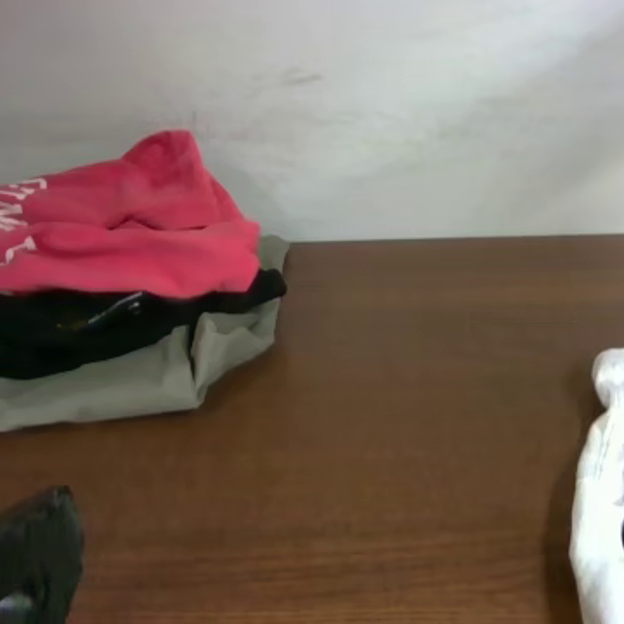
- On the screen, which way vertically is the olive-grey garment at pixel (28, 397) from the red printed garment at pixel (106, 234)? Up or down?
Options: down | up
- down
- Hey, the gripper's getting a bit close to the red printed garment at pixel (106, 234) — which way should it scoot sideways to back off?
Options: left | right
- right
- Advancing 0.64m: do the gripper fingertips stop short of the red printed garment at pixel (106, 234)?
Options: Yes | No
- No
